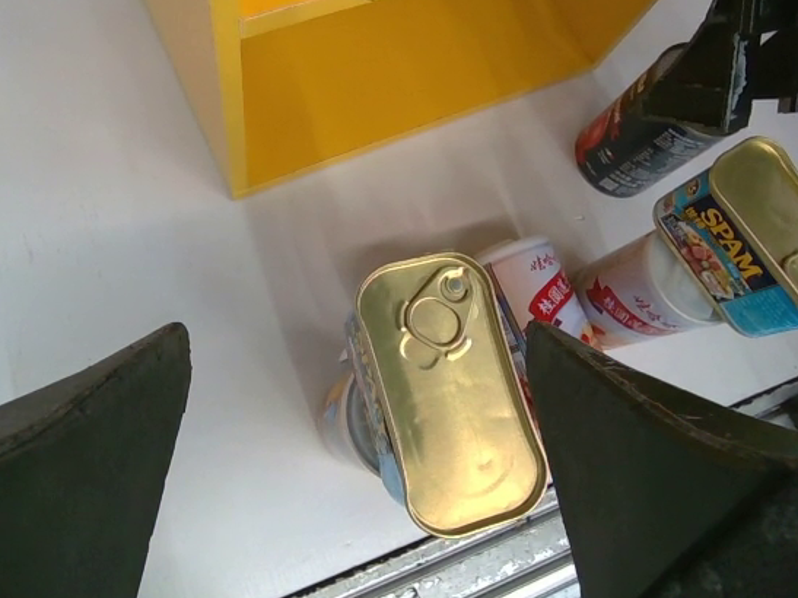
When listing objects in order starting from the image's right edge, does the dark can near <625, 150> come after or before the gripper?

before

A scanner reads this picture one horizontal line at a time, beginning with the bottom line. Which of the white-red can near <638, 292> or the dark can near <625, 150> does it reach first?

the white-red can

